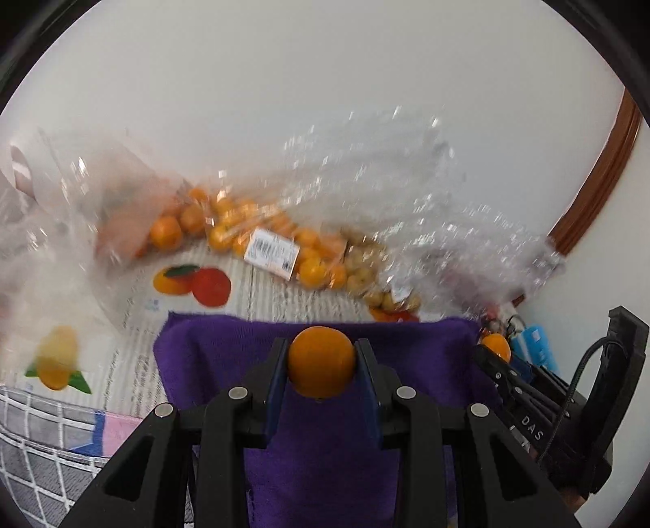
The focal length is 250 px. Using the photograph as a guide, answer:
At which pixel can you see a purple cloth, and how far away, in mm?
(228, 358), 180 mm

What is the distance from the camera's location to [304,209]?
0.263 m

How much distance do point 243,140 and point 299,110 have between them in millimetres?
74

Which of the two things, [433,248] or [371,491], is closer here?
[371,491]

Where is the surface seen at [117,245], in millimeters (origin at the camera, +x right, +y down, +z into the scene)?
(-176, -32, 162)

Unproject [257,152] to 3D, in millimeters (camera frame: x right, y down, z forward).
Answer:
(-71, -144, 243)

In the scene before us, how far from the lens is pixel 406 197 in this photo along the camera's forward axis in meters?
0.277

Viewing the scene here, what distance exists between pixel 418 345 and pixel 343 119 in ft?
0.826

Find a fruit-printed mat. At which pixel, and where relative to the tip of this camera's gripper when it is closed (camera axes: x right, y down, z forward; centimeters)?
[191,280], offset (-13.3, -3.7, 10.2)

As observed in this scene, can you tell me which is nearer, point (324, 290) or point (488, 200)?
point (324, 290)

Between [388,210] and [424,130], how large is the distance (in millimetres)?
116

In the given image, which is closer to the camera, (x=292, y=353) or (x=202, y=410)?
(x=202, y=410)

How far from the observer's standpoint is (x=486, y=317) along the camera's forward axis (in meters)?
0.347

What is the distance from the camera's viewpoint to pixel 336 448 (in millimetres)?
177

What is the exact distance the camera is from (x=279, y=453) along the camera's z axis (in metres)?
0.160

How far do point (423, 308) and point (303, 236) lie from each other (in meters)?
0.187

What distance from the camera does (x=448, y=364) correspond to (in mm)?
270

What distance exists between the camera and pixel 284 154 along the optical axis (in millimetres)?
221

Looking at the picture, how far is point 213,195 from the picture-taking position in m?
0.259

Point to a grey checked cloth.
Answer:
(37, 439)
